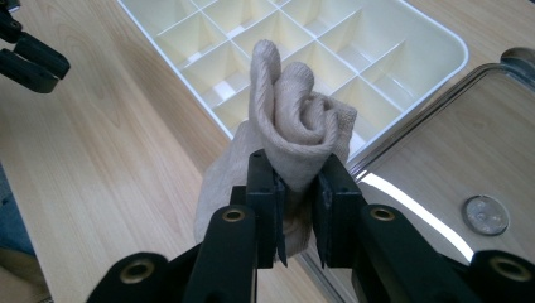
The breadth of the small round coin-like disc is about 3.8 cm.
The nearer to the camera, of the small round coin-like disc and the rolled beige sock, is the rolled beige sock.
